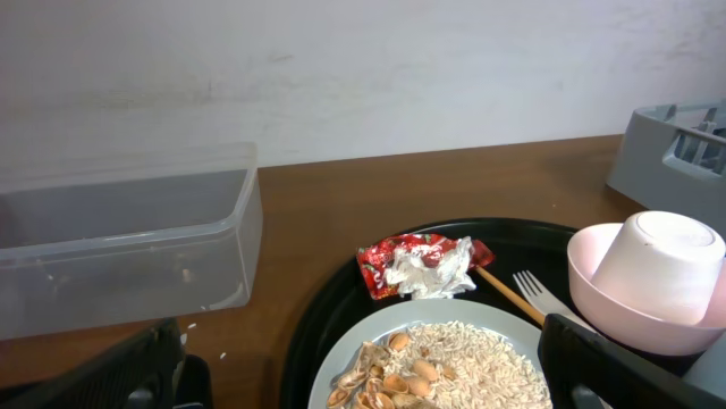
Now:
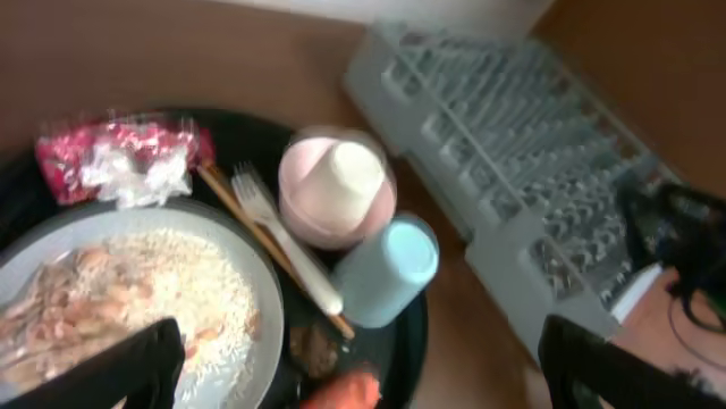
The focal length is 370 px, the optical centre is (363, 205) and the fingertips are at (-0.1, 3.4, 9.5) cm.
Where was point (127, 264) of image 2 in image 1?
[429, 347]
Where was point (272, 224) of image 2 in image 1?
[571, 318]
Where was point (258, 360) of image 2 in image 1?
out of view
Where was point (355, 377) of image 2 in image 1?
out of view
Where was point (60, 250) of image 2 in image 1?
[375, 333]
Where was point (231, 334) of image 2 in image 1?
out of view
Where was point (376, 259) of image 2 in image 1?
out of view
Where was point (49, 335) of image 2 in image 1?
[372, 403]
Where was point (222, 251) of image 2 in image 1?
[517, 345]
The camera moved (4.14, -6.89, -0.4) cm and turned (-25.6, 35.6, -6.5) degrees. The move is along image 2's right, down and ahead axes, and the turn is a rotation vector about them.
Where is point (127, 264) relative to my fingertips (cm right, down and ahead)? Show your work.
Match in image 1: (429, 347)
Lens distortion: small
Corrected for the turn = (429, 347) rotated by (25.6, -35.6, 6.5) degrees = (179, 168)
Disparity in y = 168 − 264 = -96 px
Pixels from centre = 168 − 205 = -37 px
Depth = (focal length × move down − pixels from centre × move ahead) / disparity = (370 × (-6.89) − (-37) × (-0.4)) / (-96) = (-2549.3 − 14.8) / (-96) = -2564.1 / (-96) = 26.7 cm
Right of the camera ≈ -17.3 cm
Down from the camera ≈ 4.3 cm
Offset = (right, down, depth) − fingertips = (-17.3, 4.3, 26.7) − (-0.1, 3.4, 9.5) = (-17.2, 0.9, 17.2) cm
If I closed now, would that point be between the fingertips? no
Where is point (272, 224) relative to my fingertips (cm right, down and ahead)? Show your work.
Match in image 1: (571, 318)
Lens distortion: small
Corrected for the turn = (571, 318) rotated by (25.6, -35.6, 6.5) degrees = (314, 148)
Disparity in y = 148 − 224 = -76 px
Pixels from centre = 148 − 205 = -57 px
Depth = (focal length × move down − pixels from centre × move ahead) / disparity = (370 × (-6.89) − (-57) × (-0.4)) / (-76) = (-2549.3 − 22.8) / (-76) = -2572.1 / (-76) = 33.8 cm
Right of the camera = (x − centre x) × depth / focal length = (272 − 363) × 33.8 / 370 = -8.3 cm
Down from the camera = (y − centre y) × depth / focal length = (224 − 205) × 33.8 / 370 = 1.7 cm
Offset = (right, down, depth) − fingertips = (-8.3, 1.7, 33.8) − (-0.1, 3.4, 9.5) = (-8.2, -1.7, 24.3) cm
If I closed now, would that point be between the fingertips? no
